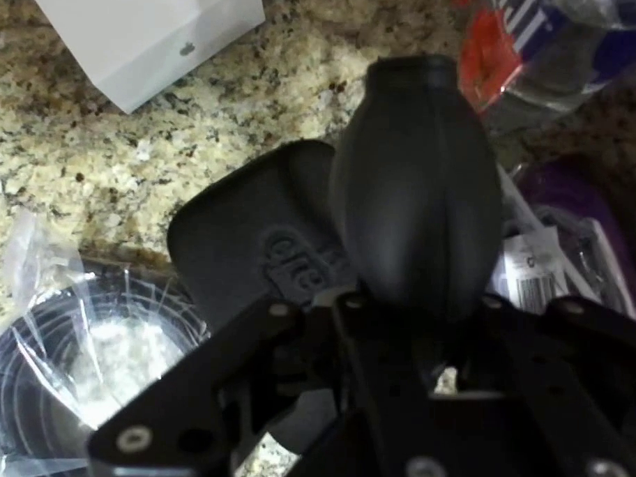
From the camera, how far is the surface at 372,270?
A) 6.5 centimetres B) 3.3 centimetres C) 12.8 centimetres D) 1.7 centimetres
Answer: C) 12.8 centimetres
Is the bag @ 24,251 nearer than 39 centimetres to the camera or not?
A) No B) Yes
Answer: B) Yes
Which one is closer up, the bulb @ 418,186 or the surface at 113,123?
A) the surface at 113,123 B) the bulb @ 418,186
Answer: B) the bulb @ 418,186
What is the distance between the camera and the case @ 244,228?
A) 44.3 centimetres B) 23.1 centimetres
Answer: B) 23.1 centimetres
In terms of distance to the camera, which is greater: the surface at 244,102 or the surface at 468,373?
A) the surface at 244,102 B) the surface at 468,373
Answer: A) the surface at 244,102
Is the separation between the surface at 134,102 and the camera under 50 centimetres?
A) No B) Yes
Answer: B) Yes
